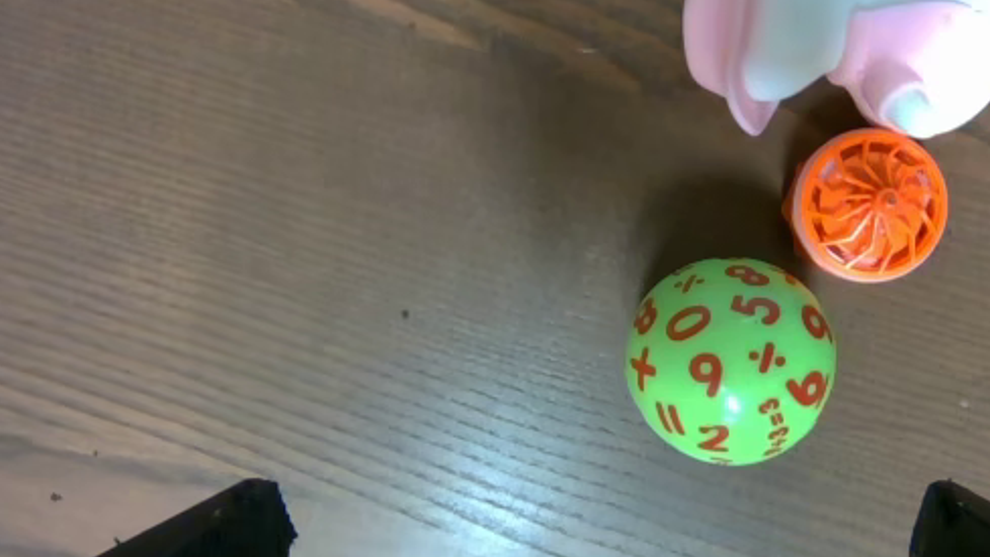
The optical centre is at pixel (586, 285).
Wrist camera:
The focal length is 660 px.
Query: Relative to the camera, where is the ball? Axes are x right, y up, z backward; units are cm.
Result: (4.0, -1.5, -18.3)
Query: From the gripper's fingertips, what is the position of the pink-white duck toy, in cm? Axes: x right, y up, z backward.
Result: (9.6, 11.0, -10.1)
